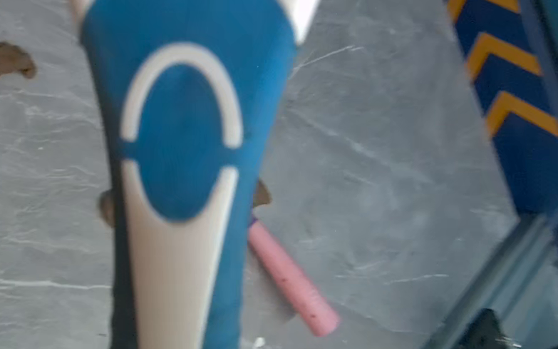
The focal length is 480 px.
The camera is separated from the spot at pixel (308, 237) by 18 in.
The spot at pixel (507, 225) and the spot at pixel (6, 64) differ in depth, and the closer of them is the spot at pixel (6, 64).
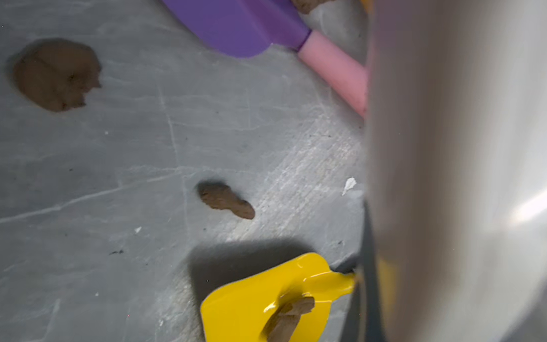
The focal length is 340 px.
The camera is separated from the spot at pixel (278, 90) by 8 in.
The spot at pixel (135, 257) and the spot at pixel (358, 290) differ in depth, and the closer of them is the spot at pixel (358, 290).
